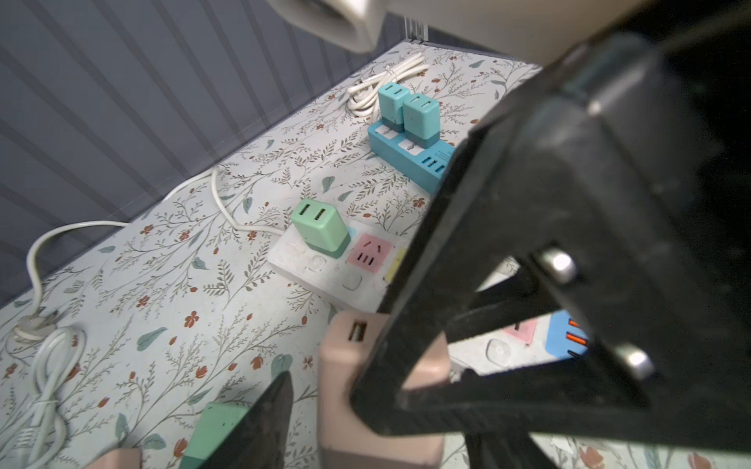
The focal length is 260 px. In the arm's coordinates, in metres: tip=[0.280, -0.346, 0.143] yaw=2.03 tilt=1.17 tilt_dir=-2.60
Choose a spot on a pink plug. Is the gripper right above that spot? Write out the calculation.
Pink plug: at (345, 366)
Spot straight below the gripper: (374, 386)
Error right in the image ≈ -0.003 m
Error up in the image ≈ 0.000 m
Image right, in the arm's axes = (cos(yaw), sin(yaw)) = (cos(2.03), sin(2.03)) = (-0.443, 0.896)
Image up, in the arm's axes = (-sin(yaw), cos(yaw)) = (-0.896, -0.443)
Move = error right * image right + error up * image up = -0.003 * (-0.443, 0.896) + 0.000 * (-0.896, -0.443) = (0.001, -0.003) m
Target = tip + move = (0.280, -0.346) + (0.001, -0.003) = (0.281, -0.349) m
Distance to move = sqrt(0.001^2 + (-0.003)^2) = 0.003 m
Lined up (within 0.02 m)? 0.003 < 0.02, so yes
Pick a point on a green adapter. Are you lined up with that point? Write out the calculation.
Green adapter: at (321, 227)
Spot straight below the gripper: (374, 386)
Error right in the image ≈ -0.054 m
Error up in the image ≈ 0.125 m
Image right, in the arm's axes = (cos(yaw), sin(yaw)) = (cos(2.03), sin(2.03)) = (-0.443, 0.896)
Image up, in the arm's axes = (-sin(yaw), cos(yaw)) = (-0.896, -0.443)
Move = error right * image right + error up * image up = -0.054 * (-0.443, 0.896) + 0.125 * (-0.896, -0.443) = (-0.088, -0.104) m
Target = tip + move = (0.280, -0.346) + (-0.088, -0.104) = (0.192, -0.450) m
Distance to move = sqrt((-0.088)^2 + (-0.104)^2) = 0.136 m
Lined up (within 0.02 m)? 0.136 >= 0.02, so no
